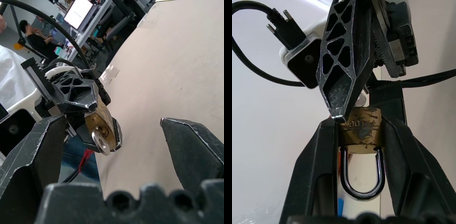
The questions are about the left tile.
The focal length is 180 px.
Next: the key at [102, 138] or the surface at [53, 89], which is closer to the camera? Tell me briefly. I'd say the key at [102, 138].
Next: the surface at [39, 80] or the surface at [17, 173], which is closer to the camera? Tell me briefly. I'd say the surface at [17, 173].
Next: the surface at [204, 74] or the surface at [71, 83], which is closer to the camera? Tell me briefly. I'd say the surface at [71, 83].
